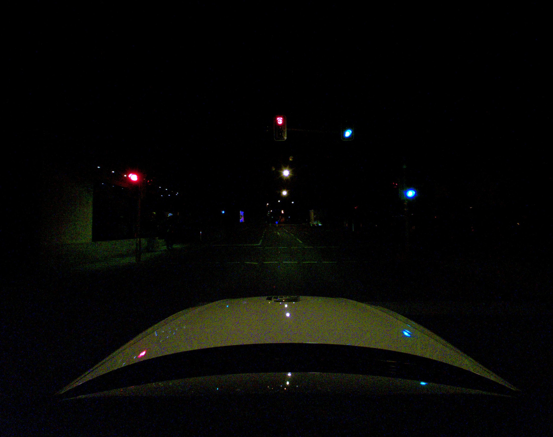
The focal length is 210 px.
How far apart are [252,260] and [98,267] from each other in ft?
15.9

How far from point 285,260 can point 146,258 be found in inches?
213

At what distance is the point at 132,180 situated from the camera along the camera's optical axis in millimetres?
8458

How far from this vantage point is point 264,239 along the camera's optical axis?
1584cm

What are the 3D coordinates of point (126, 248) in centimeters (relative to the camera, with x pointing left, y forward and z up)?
(663, 890, -134)

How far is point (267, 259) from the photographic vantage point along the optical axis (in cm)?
786

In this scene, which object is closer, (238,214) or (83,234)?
(83,234)

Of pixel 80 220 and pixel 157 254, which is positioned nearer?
pixel 80 220

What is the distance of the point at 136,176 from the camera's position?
739cm

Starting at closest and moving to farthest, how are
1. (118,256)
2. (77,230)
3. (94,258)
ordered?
1. (77,230)
2. (94,258)
3. (118,256)

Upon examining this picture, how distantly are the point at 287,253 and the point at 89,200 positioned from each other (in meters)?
7.57

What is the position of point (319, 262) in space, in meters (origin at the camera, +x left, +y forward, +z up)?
(-1.35, 7.23, -1.56)

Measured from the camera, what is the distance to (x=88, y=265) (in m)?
6.71

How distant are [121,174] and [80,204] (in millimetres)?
1562

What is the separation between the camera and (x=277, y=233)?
22.2 meters

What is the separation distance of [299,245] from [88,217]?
365 inches

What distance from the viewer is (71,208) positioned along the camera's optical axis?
21.8 feet

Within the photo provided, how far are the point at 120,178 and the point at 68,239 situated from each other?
286 cm

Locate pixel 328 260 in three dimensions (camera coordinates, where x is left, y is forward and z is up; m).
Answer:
(-1.76, 7.59, -1.57)

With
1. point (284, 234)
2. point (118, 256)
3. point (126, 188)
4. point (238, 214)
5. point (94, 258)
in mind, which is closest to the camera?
point (94, 258)

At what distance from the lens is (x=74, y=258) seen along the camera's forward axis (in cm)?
669

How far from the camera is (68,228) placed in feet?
21.4

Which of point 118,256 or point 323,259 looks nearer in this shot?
point 323,259
